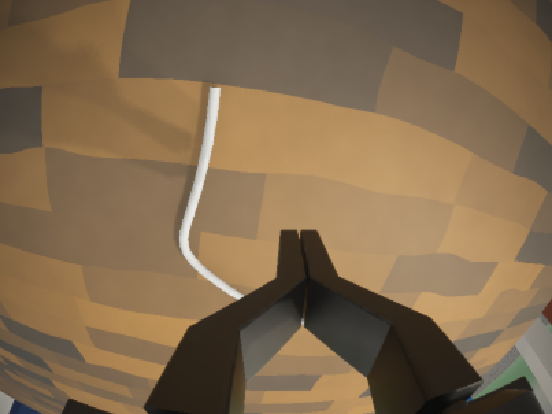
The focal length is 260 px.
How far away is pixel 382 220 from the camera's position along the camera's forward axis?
0.493 ft

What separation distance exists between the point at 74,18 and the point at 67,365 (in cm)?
35.6

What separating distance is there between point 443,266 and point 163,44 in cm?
23.2

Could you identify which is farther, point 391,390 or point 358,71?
point 358,71

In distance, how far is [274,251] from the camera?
15.3cm

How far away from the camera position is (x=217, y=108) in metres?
0.11

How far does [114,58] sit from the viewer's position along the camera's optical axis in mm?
97

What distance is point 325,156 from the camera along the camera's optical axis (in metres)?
0.13

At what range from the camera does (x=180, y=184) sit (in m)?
0.13

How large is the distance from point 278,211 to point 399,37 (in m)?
0.11

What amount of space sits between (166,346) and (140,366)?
0.201 ft

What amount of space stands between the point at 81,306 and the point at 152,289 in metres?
0.08

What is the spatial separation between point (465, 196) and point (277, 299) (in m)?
0.16

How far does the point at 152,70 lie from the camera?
10.3 cm

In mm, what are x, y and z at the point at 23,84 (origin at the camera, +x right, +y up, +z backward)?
(-144, 75, -90)

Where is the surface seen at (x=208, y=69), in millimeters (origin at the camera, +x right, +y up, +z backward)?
(-30, 63, -107)

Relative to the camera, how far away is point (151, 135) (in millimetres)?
117

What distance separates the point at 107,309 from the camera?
16.7cm

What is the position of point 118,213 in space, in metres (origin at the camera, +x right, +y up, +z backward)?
(-0.091, -0.002, -0.133)
